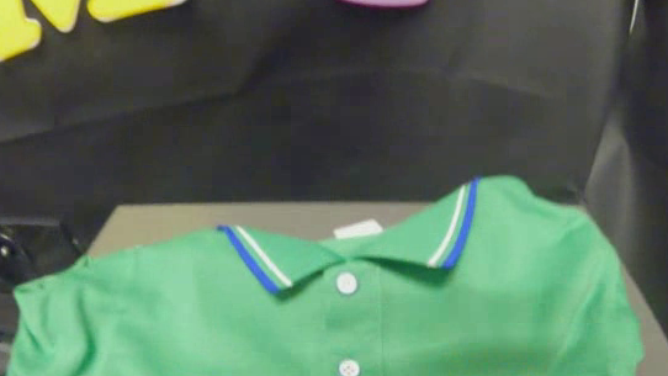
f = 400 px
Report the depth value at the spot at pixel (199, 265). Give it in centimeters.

18.8

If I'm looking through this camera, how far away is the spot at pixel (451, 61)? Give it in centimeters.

56.2

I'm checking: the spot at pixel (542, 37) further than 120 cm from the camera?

nope

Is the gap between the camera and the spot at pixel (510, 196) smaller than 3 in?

nope

